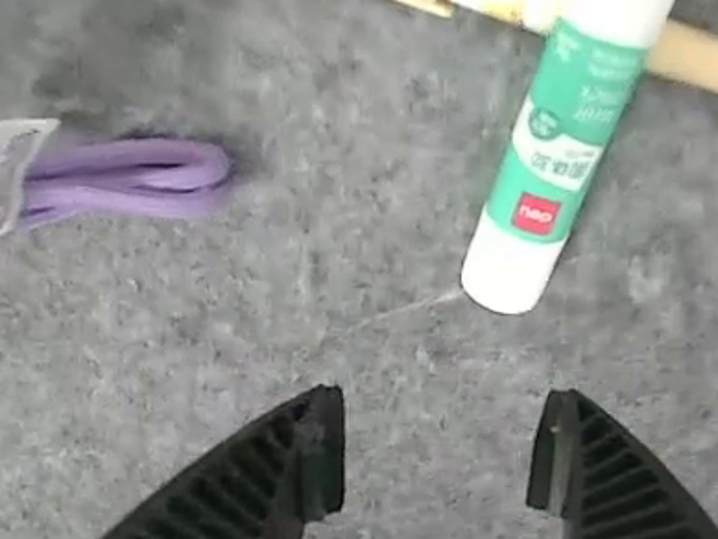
Could you estimate how far the glue stick at x=565, y=135 is from the camera? A rough figure will do.
around 0.17m

what depth is the point at x=586, y=499 at
A rough figure will do.
around 0.10m

How far from the camera would you say the point at x=484, y=336 is? A rough figure will do.
around 0.22m

Q: distance between the glue stick at x=565, y=135 and the point at x=200, y=392? A rough figure will do.
around 0.12m

